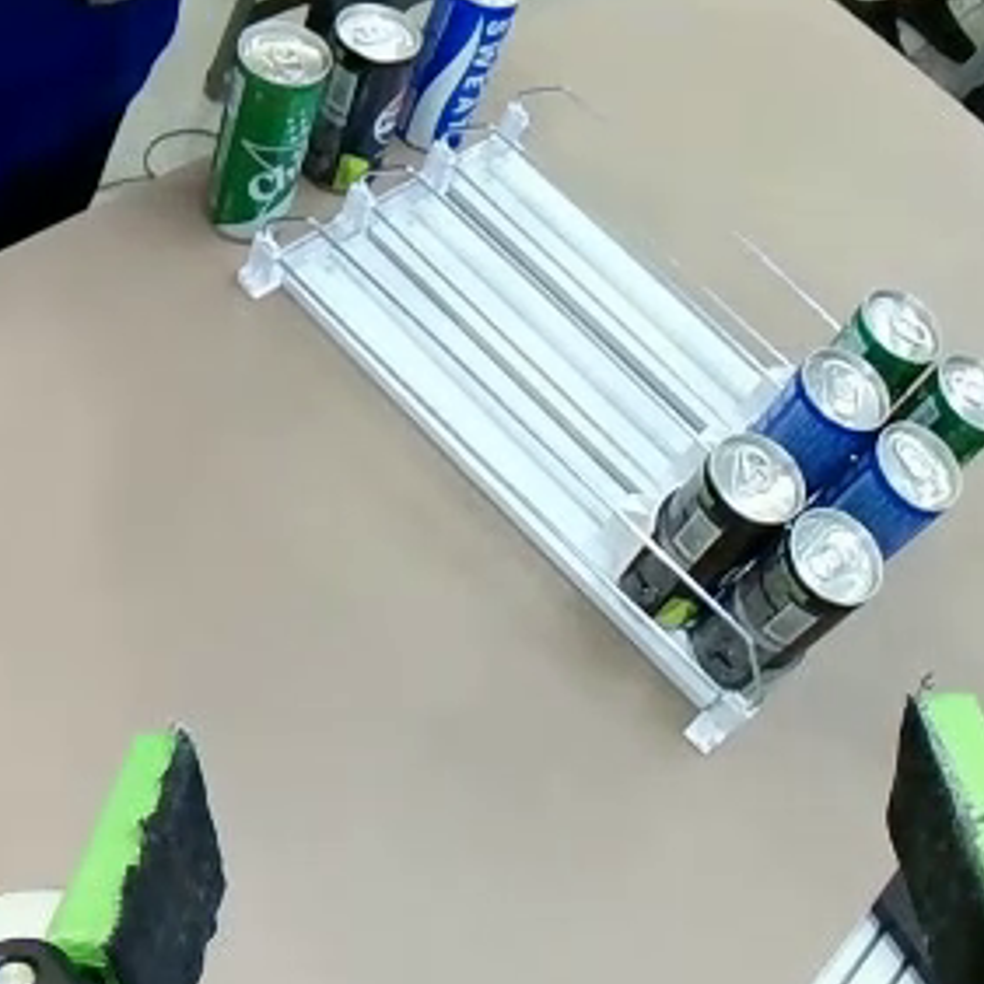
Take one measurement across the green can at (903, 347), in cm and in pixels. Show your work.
Physical size ≈ 5.0 cm
Edge pixels: (862, 308), (928, 371)
Size in pixels = sqrt((928 - 862)^2 + (371 - 308)^2) = 91 px
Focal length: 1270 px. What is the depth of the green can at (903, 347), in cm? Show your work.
Depth = focal length * physical size / size in pixels = 1270 * 5.0 / 91 = 69.8 cm
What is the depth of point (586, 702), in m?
0.648
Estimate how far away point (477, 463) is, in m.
0.706
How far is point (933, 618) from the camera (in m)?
0.749
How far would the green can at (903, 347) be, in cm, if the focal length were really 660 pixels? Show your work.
Depth = focal length * physical size / size in pixels = 660 * 5.0 / 91 = 36.3 cm
